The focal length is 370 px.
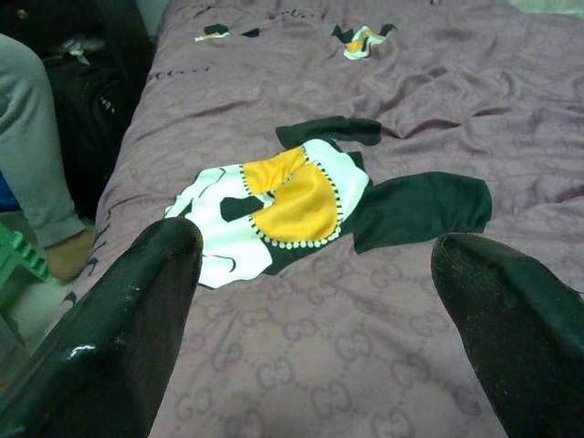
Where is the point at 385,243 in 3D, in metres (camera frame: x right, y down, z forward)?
(0.061, 0.017, 0.240)

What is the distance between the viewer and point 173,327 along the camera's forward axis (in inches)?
3.22

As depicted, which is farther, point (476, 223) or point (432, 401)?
point (476, 223)

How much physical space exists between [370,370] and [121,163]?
397mm

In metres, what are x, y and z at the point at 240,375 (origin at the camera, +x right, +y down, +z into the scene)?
(-0.023, 0.070, 0.164)

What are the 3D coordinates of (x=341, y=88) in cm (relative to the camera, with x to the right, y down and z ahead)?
(6.3, -16.3, 46.8)

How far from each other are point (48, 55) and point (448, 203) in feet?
3.44

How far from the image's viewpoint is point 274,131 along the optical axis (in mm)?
401

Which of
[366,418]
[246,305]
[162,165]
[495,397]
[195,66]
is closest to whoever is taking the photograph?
[495,397]

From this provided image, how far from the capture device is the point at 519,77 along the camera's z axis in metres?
0.39

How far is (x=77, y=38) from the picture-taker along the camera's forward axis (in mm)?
924

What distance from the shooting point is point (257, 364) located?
16.7 cm

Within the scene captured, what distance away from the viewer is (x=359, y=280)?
0.20 meters

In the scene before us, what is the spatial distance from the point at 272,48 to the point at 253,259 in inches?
19.93

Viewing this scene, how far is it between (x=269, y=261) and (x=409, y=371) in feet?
0.41

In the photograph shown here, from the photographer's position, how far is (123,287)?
0.213 ft

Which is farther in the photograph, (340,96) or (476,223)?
(340,96)

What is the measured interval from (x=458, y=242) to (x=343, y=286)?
4.58 inches

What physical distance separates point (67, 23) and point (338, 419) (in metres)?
1.09

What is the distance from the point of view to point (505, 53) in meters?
0.45

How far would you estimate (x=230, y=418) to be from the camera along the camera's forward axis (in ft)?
0.50

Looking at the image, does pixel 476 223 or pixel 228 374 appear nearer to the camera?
pixel 228 374

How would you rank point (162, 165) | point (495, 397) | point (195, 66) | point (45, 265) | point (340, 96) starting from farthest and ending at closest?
1. point (45, 265)
2. point (195, 66)
3. point (340, 96)
4. point (162, 165)
5. point (495, 397)
